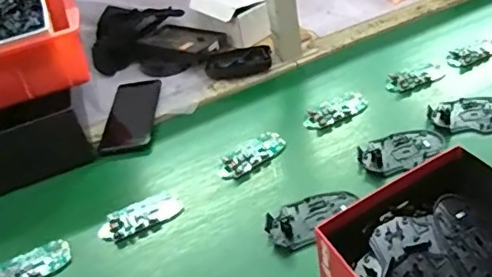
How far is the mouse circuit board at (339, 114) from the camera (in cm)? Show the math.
Opposite edges: (303, 125), (366, 100)
True span ≈ 10.1 cm
Span in pixels = √((366 − 303)² + (125 − 100)²) = 68 px
Focal length ≈ 510 px
Distance = focal length × true span ÷ span in pixels = 510 × 10.1 ÷ 68 = 75.8 cm
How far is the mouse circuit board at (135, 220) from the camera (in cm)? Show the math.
Opposite edges: (97, 236), (179, 200)
True span ≈ 11.2 cm
Span in pixels = √((179 − 97)² + (236 − 200)²) = 90 px
Distance = focal length × true span ÷ span in pixels = 510 × 11.2 ÷ 90 = 63.5 cm
